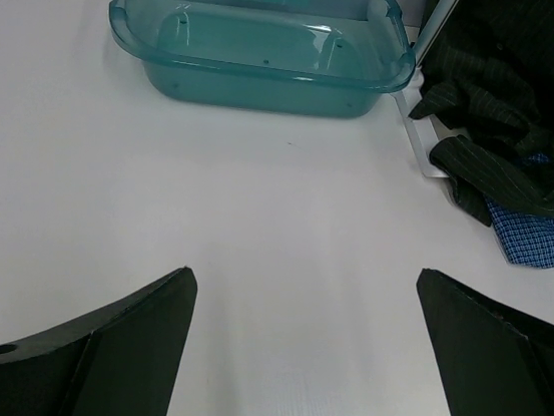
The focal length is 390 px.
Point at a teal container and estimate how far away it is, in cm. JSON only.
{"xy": [302, 50], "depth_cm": 58.7}
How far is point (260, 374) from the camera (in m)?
0.35
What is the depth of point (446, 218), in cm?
49.3
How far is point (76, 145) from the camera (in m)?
0.42
